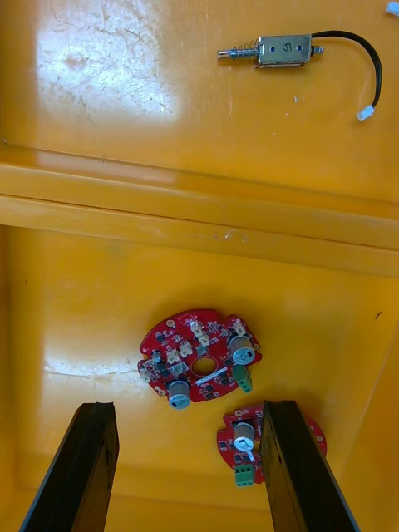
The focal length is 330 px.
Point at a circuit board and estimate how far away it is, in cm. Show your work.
Location: (174, 347)
Endpoints: (139, 374), (253, 336)
Size in the image = sqrt((253 - 139)^2 + (374 - 336)^2) = 120 px
Actual size: about 9.4 cm
Distance from the camera = focal length * actual size / size in the image = 330 * 9.4 / 120 = 25.9 cm
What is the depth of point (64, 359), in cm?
26.4
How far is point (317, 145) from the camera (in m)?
0.214
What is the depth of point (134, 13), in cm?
19.2
